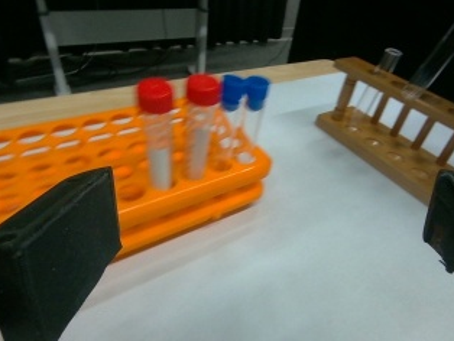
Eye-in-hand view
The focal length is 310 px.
[request] Is the width of the red cap at (x=155, y=93) over 3.9 centimetres? Reply YES or NO.
[reply] NO
[request] which way should the red cap at (x=155, y=93) move sideways to be horizontally centered in the image? one word please.
[reply] Right
